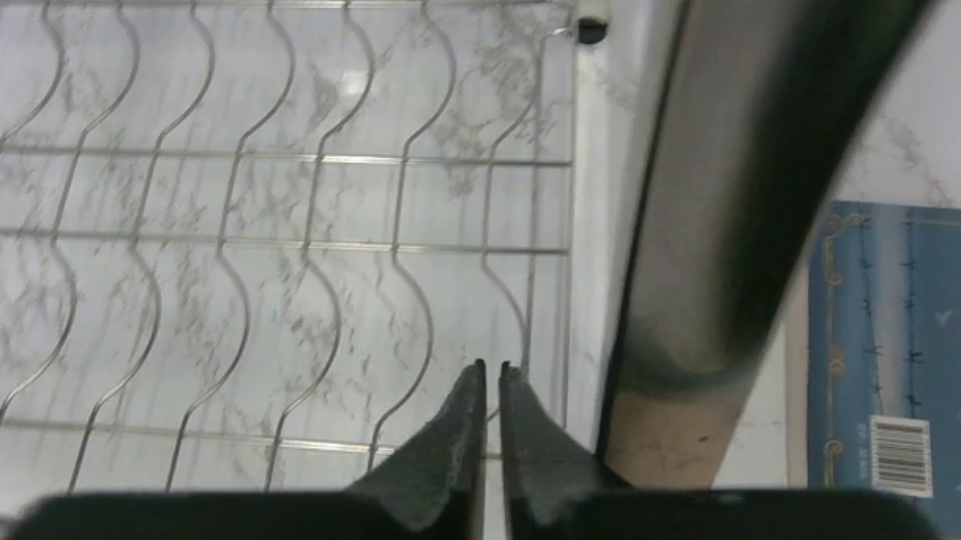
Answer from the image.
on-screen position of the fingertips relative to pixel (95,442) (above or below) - above
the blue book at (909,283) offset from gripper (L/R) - right 18 cm
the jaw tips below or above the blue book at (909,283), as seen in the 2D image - below
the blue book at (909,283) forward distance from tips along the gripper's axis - 9 cm
